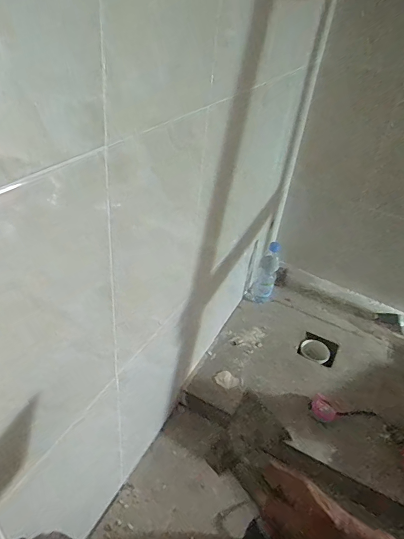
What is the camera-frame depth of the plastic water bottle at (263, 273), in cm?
129.3
